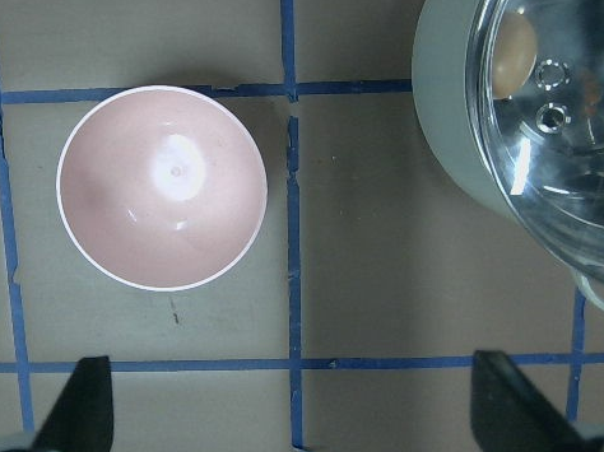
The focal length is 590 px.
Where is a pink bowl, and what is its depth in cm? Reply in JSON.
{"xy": [163, 176], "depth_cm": 47.2}
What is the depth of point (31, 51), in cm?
46.6
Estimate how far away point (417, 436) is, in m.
0.517
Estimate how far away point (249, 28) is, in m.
0.458
